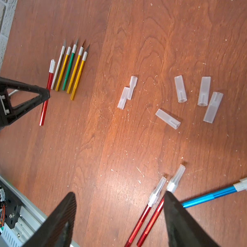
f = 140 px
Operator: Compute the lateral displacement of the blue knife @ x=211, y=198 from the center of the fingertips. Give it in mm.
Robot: Right 122 millimeters.
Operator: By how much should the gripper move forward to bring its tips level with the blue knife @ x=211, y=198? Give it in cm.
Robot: 6.1 centimeters.
